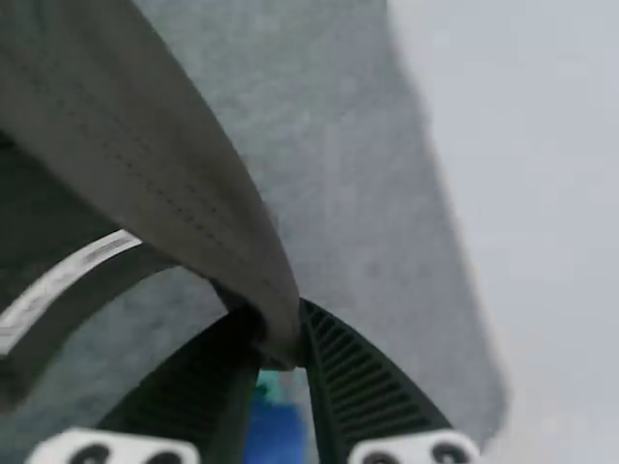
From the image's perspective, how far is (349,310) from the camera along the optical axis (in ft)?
1.120

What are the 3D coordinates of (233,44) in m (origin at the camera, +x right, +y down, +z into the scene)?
(-0.047, -0.104, 0.243)

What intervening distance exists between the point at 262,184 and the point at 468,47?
0.178 metres

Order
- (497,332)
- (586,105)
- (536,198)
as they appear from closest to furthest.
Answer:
1. (586,105)
2. (536,198)
3. (497,332)

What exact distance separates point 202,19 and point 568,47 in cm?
22.3

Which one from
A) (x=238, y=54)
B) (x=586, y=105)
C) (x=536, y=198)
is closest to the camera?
(x=238, y=54)

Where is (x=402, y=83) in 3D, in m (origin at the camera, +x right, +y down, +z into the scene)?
(0.067, -0.119, 0.347)

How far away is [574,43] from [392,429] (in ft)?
0.936

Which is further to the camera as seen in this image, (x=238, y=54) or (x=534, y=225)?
(x=534, y=225)

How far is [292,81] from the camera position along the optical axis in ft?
0.904

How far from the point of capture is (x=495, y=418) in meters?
0.511

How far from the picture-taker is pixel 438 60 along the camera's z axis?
326 mm

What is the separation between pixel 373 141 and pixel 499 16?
11.6 centimetres

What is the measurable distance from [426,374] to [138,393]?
15.51 inches

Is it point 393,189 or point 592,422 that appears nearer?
point 393,189

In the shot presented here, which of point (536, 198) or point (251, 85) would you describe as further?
point (536, 198)

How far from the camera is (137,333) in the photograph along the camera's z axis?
8.67 inches

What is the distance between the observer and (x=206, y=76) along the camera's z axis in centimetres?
23.4

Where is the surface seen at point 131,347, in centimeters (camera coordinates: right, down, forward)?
(-9.4, 5.8, 21.9)

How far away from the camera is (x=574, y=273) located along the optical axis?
1.197 ft

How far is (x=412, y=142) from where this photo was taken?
0.372 m

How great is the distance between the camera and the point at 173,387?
0.090 meters

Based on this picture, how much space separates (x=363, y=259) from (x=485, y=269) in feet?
0.473
